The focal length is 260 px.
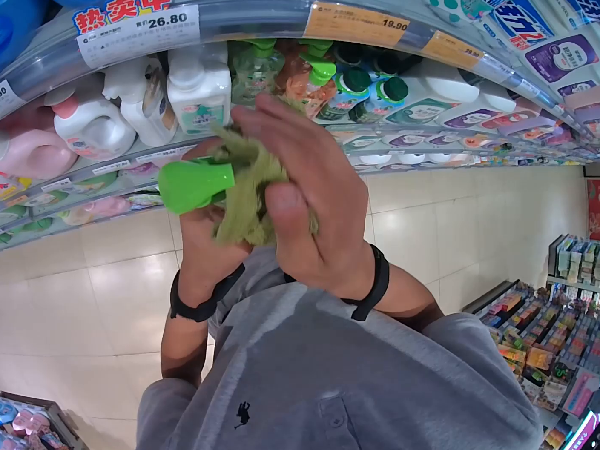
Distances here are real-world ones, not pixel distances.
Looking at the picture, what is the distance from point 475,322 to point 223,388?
0.321 metres

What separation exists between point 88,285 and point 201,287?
155.3cm

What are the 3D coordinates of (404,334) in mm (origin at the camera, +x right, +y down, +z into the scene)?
(122, 122, 264)

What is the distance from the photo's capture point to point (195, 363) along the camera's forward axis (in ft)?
1.017

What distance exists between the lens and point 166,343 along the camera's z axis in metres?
0.293

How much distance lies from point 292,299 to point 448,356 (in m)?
0.218

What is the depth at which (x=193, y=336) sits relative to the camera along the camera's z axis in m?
0.286

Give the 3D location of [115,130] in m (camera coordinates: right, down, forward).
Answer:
(-0.317, -0.172, 0.351)

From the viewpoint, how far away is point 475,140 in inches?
41.87

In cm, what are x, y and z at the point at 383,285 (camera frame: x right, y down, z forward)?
(8.3, 5.8, 24.4)

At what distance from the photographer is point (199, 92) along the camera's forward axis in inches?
12.12

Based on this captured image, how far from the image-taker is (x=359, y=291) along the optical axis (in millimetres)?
218

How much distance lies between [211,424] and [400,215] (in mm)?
1791

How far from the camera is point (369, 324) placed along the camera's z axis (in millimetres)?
294

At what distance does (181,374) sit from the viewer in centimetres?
30.3

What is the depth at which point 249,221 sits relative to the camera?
14.0cm
